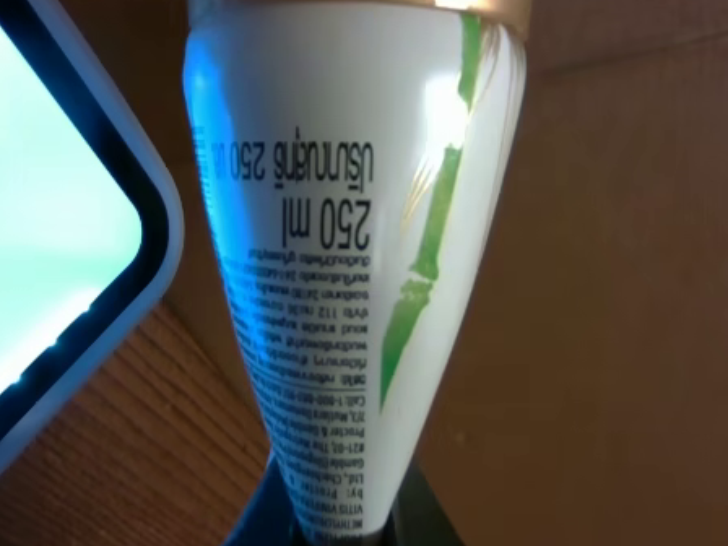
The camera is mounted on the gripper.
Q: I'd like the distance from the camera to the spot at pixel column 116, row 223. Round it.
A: roughly 4 in
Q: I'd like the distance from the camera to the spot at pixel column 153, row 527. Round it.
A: roughly 9 in
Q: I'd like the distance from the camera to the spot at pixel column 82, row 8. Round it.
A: roughly 6 in
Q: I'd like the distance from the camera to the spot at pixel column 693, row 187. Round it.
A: roughly 7 in
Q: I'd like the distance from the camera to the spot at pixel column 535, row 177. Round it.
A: roughly 7 in
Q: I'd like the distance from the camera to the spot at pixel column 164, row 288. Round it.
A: roughly 5 in
